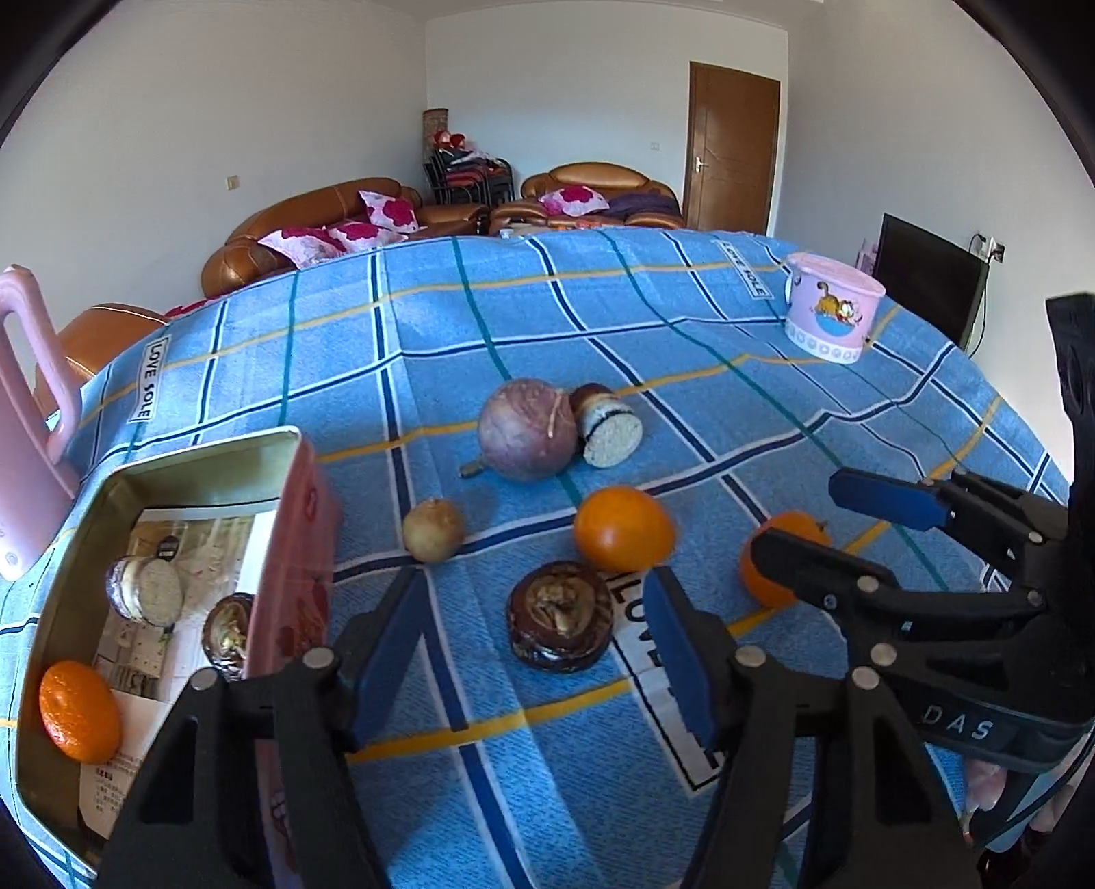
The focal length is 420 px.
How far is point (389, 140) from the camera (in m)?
2.71
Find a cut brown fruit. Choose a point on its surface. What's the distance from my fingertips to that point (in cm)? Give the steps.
Where the fingertips would meet: pixel (534, 576), depth ≈ 13.1 cm
Cut brown fruit: pixel (604, 433), depth ≈ 19.4 cm
Forward = object depth - fingertip depth = 19.4 - 13.1 = 6.3 cm
Right of the fingertips ≈ 3.3 cm
Down from the fingertips ≈ -5.1 cm
Straight-line distance = sqrt(forward^2 + right^2 + down^2) = sqrt(6.3^2 + 3.3^2 + (-5.1)^2) = 8.8 cm
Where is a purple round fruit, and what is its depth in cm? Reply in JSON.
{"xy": [527, 429], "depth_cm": 17.2}
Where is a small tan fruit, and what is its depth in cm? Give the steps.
Position in the image: (431, 528)
Opposite edges: (433, 499), (433, 563)
Span in pixels = 563 - 499 = 64 px
Physical span ≈ 2.5 cm
Depth = focal length * physical span / span in pixels = 420 * 2.5 / 64 = 16.4 cm
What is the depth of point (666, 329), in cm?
32.3
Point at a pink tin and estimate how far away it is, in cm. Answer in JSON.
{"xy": [301, 547], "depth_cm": 13.6}
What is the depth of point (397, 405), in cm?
24.3
